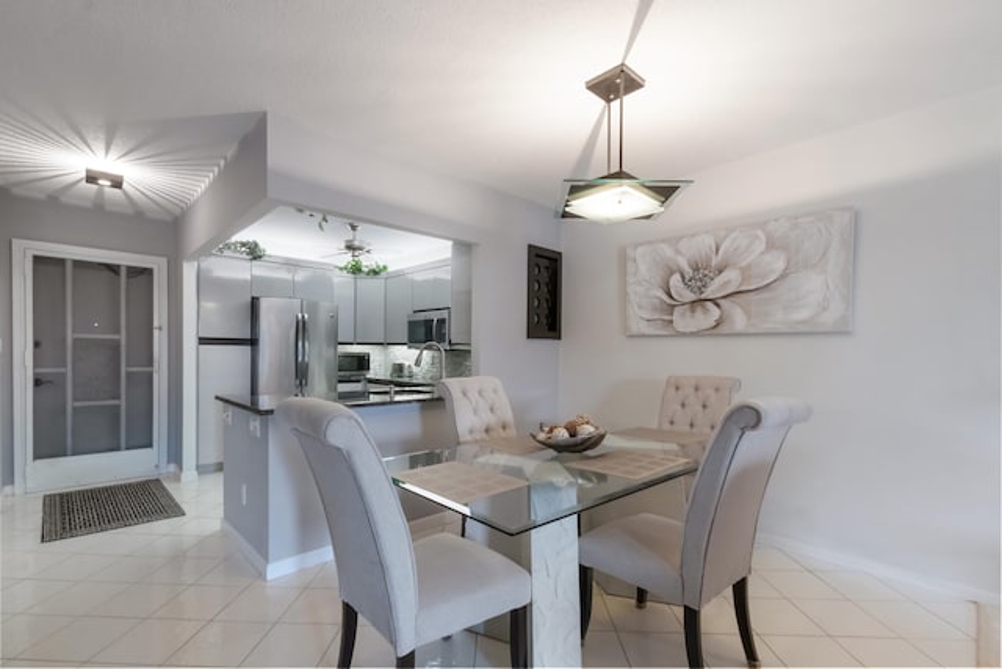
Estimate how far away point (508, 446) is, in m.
2.363
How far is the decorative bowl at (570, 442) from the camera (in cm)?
213.1
